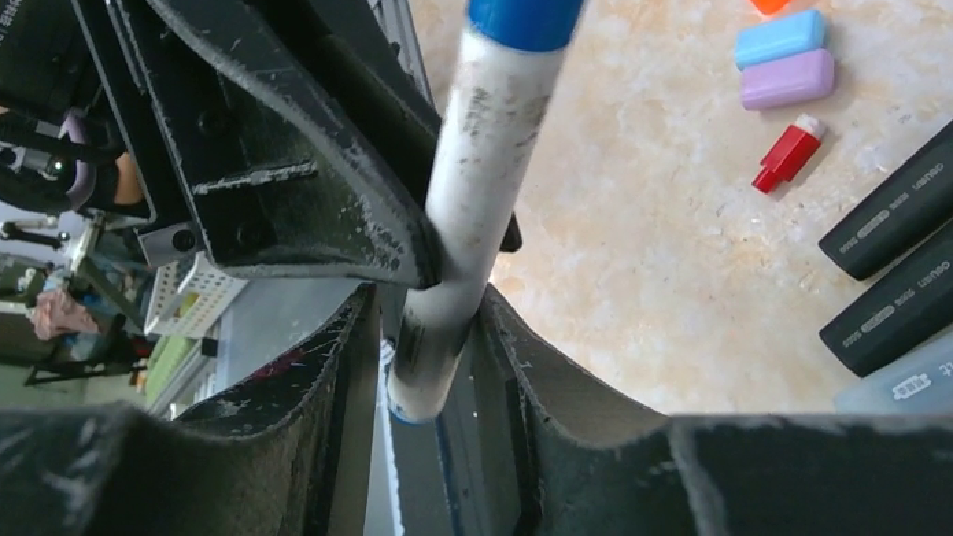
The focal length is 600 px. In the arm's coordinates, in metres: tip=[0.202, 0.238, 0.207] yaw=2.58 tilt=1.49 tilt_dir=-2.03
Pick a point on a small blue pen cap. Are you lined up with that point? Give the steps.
Small blue pen cap: at (787, 36)
Spot straight below the gripper: (427, 292)
Offset right in the picture ≈ 0.066 m
Offset up in the picture ≈ 0.168 m
Picture right, in the arm's axes = (cos(yaw), sin(yaw)) = (cos(2.58), sin(2.58)) = (-0.846, 0.533)
Picture up, in the arm's axes = (-sin(yaw), cos(yaw)) = (-0.533, -0.846)
Move = offset right × picture right + offset up × picture up = 0.066 × (-0.846, 0.533) + 0.168 × (-0.533, -0.846) = (-0.145, -0.107) m
New position = tip + move = (0.202, 0.238) + (-0.145, -0.107) = (0.057, 0.131) m
Distance to move = √((-0.145)² + (-0.107)²) = 0.180 m
Lined up (within 0.02 m)? 0.180 ≥ 0.02, so no
